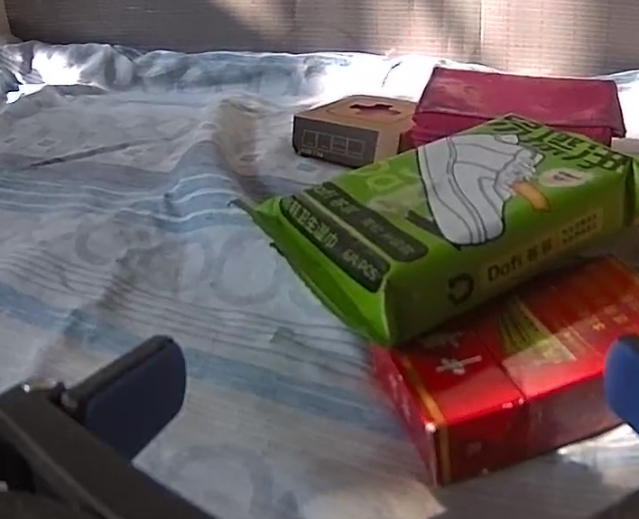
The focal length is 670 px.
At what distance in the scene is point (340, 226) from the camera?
8.10 inches

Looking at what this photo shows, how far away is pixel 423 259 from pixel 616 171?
81 mm

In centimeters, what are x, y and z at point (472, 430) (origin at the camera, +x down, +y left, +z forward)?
(4.3, -3.7, 16.1)

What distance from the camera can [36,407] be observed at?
0.089 meters

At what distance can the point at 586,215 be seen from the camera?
0.204 meters

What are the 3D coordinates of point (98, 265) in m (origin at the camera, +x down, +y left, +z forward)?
(0.004, 0.089, 0.263)

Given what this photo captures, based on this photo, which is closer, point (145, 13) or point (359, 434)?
point (359, 434)

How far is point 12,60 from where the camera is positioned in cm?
53.5

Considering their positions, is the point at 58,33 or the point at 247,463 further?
the point at 58,33

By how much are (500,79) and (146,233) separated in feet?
0.623

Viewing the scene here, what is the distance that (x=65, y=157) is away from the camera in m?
0.385

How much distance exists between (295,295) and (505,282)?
7.8cm

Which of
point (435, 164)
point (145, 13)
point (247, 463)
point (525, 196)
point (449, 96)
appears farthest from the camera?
point (145, 13)

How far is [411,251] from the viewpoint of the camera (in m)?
0.186

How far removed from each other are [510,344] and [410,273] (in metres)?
0.035

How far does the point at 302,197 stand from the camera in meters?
0.227

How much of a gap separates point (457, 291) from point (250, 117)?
0.258 meters

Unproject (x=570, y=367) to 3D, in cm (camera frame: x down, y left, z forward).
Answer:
(3.0, -6.6, 16.9)

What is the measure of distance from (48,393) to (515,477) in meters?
0.123

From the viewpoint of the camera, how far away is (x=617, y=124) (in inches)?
10.86

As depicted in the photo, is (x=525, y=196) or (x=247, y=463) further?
(x=525, y=196)

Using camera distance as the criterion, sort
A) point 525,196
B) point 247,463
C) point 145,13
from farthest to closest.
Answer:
point 145,13 > point 525,196 > point 247,463

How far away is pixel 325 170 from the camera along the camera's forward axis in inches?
13.57
